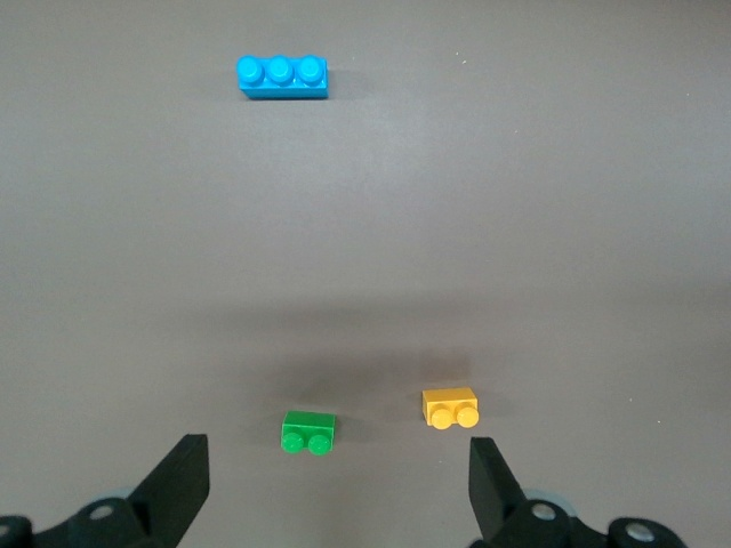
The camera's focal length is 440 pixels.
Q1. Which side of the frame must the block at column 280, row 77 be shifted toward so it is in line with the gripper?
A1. Right

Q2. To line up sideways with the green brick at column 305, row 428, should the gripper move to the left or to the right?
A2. Left

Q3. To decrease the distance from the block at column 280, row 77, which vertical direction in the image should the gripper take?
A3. Up

